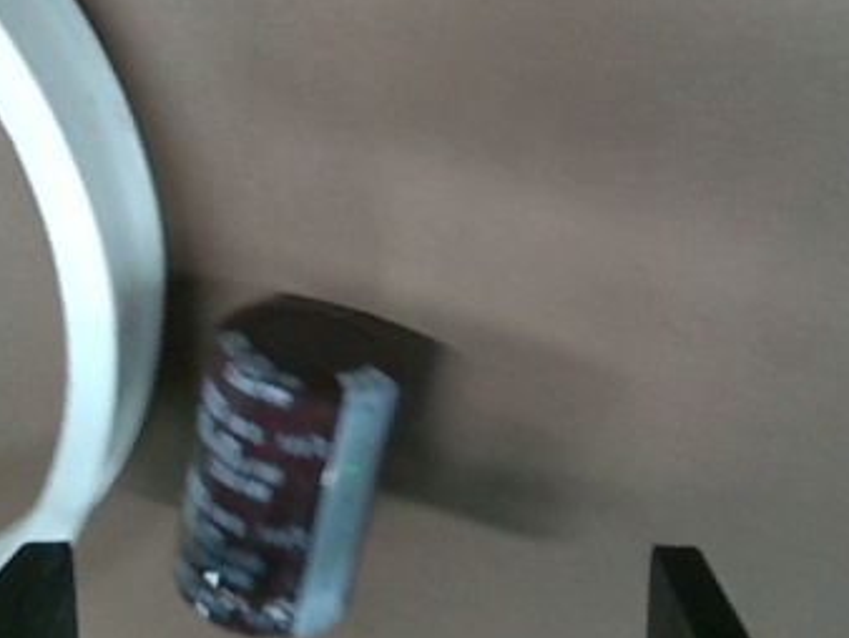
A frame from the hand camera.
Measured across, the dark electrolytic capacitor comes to 0.027 m.
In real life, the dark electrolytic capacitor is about 0.053 m long.
